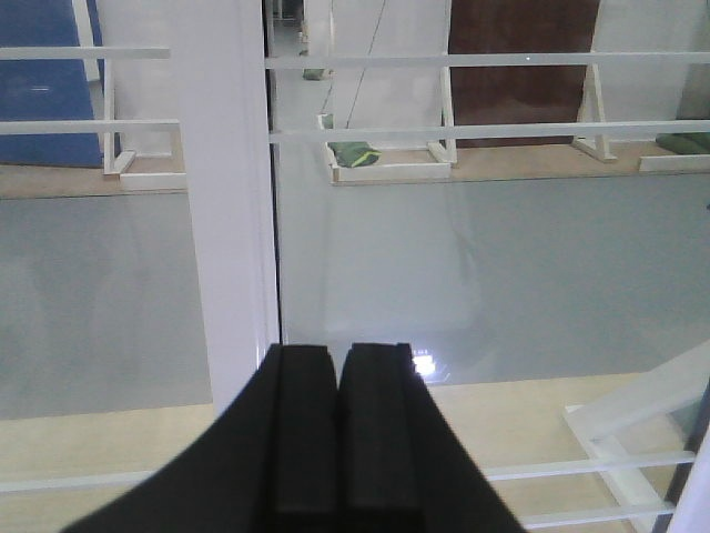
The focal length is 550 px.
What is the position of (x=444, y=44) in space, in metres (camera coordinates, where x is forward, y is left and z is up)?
(0.507, -0.096, 0.184)

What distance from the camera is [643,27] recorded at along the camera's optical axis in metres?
0.53

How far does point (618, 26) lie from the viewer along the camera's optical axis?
52.4 cm

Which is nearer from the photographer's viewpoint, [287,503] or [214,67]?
[287,503]

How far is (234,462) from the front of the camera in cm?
8.0

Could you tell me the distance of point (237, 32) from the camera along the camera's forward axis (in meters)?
0.46

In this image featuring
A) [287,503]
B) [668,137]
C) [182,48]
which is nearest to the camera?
[287,503]

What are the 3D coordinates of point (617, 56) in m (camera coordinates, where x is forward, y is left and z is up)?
(0.534, -0.268, 0.182)

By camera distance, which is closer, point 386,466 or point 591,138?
point 386,466

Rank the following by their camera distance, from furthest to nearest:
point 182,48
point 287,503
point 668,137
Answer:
point 668,137 > point 182,48 > point 287,503

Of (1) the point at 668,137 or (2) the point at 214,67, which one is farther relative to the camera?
(1) the point at 668,137

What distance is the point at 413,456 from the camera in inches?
3.10

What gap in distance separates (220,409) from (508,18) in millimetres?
530

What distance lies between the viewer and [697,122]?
577 mm

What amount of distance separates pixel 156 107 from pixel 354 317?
12.91 inches

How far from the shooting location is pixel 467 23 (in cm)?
50.1

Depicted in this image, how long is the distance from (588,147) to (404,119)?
200 mm

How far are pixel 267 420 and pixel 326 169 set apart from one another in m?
0.49

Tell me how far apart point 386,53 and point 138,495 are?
48.0 centimetres

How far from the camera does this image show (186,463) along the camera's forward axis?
88 mm

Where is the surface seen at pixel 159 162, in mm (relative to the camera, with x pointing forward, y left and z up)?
(551, 182, 82)

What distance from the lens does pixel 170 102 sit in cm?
49.5
